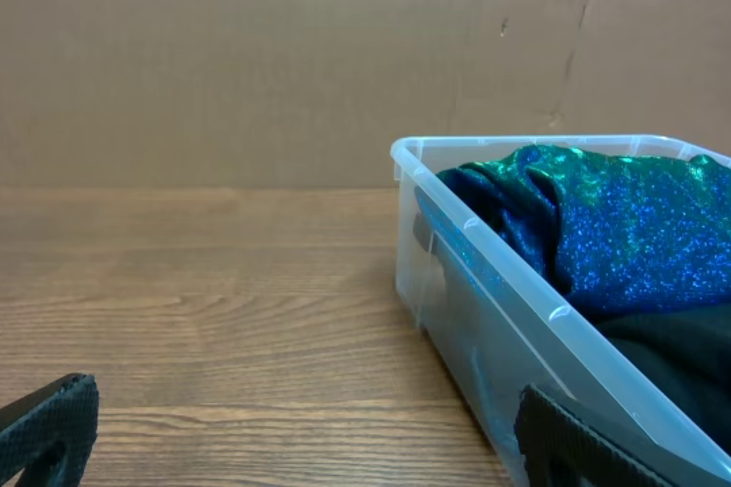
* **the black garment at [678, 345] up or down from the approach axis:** Down
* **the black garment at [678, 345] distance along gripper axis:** 6 cm
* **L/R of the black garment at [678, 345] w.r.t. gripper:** Right
